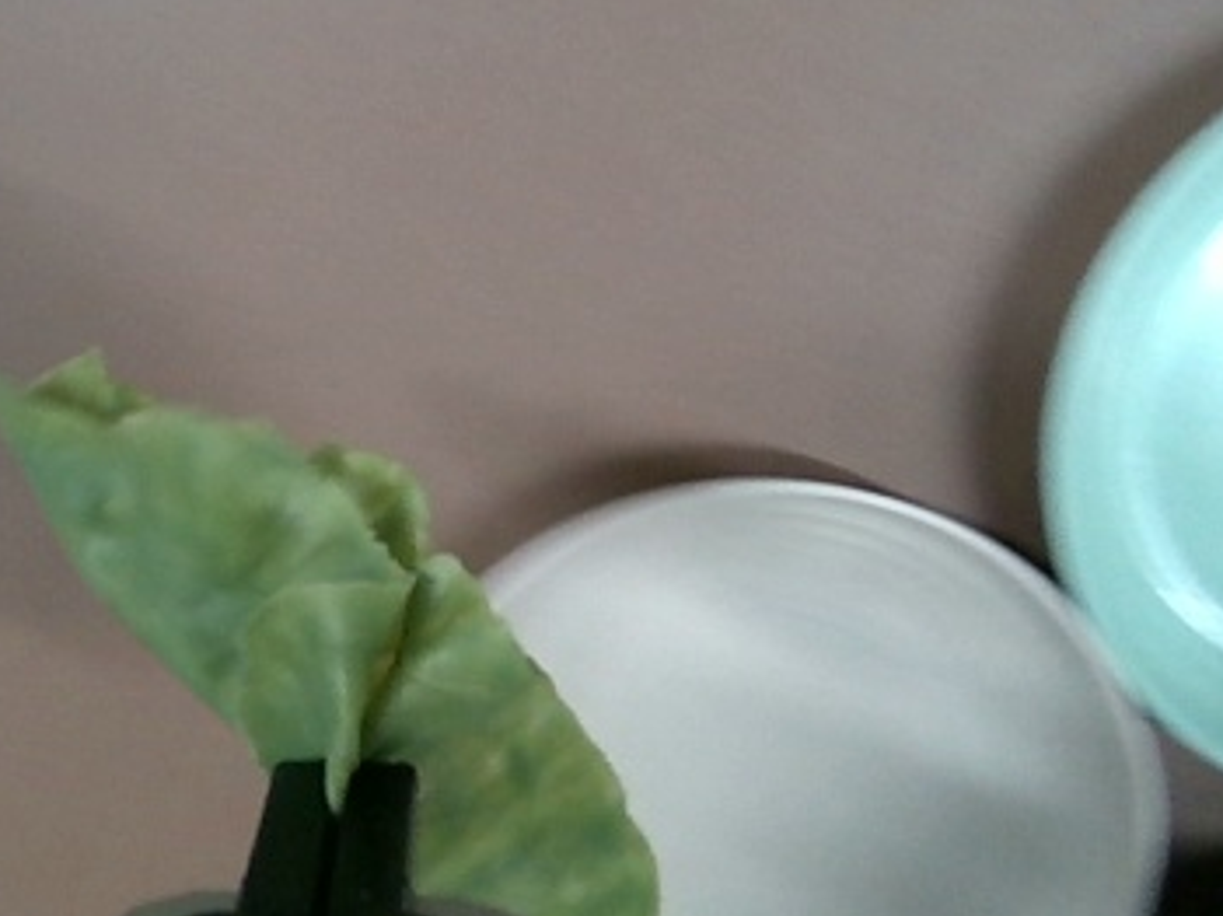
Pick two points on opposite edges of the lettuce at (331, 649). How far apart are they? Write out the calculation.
True span ≈ 3.2 cm
Endpoints: (243, 736), (433, 551)
Apparent span = √((433 − 243)² + (736 − 551)²) = 265 px
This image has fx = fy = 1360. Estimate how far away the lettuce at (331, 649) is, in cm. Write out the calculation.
Distance = focal length × true span / apparent span = 1360 × 3.2 / 265 = 16.4 cm
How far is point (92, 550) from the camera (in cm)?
17.1
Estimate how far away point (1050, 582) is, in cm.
34.9
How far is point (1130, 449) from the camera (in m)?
0.328
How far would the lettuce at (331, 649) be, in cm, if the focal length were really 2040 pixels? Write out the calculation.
Distance = focal length × true span / apparent span = 2040 × 3.2 / 265 = 24.6 cm
